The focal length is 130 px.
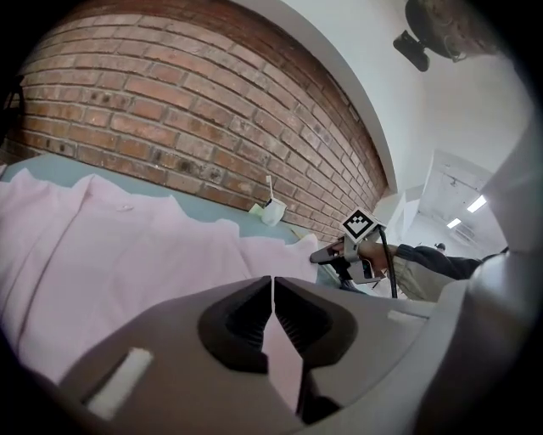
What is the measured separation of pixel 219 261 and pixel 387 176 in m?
1.316

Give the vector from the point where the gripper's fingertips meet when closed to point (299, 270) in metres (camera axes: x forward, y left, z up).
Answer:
(0.177, -0.061, -0.077)

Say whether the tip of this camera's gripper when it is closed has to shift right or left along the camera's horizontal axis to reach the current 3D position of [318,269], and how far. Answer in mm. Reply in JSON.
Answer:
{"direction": "right", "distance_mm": 127}

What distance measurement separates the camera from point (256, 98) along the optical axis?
1.062ft

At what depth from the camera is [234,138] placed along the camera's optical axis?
0.361 meters

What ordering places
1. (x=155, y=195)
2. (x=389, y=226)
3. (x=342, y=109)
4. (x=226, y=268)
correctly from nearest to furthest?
(x=226, y=268), (x=155, y=195), (x=342, y=109), (x=389, y=226)

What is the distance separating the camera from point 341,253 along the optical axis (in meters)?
0.260

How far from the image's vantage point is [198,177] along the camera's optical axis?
367 mm

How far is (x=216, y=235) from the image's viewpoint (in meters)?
0.219

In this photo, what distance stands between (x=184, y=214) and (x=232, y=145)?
26.6cm

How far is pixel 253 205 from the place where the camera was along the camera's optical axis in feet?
1.642

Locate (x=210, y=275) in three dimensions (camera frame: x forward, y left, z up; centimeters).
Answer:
(15.5, 8.1, -8.1)

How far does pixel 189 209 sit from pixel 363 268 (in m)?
0.434

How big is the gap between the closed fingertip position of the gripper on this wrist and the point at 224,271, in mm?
101

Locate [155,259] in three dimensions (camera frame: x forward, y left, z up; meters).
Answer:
(0.133, 0.154, -0.059)

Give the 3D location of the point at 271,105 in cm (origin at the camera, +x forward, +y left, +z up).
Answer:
(35.4, -0.6, 37.2)

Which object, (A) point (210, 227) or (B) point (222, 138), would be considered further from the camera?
(B) point (222, 138)

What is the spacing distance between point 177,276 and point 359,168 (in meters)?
0.978

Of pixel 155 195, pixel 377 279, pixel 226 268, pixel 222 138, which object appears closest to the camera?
pixel 226 268

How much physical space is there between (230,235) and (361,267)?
272 mm

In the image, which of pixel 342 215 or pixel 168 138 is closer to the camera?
pixel 168 138

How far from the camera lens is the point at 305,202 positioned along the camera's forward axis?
2.042 ft

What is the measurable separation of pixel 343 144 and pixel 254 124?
1.562ft

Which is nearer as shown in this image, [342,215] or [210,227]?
[210,227]

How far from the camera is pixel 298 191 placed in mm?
570

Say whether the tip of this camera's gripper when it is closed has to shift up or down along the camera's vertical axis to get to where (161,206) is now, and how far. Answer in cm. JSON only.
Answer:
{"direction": "up", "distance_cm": 7.0}

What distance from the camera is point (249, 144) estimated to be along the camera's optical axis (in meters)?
0.389
